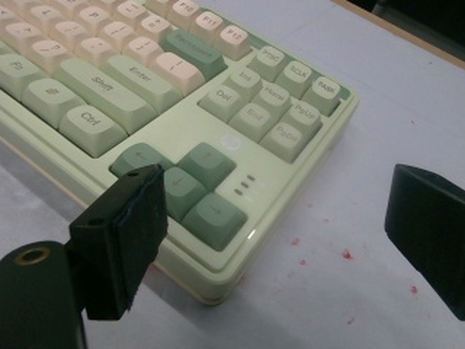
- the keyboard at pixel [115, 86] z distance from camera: 5.9 inches
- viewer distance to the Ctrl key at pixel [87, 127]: 5.1 inches
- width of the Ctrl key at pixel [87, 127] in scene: 0.9 inches
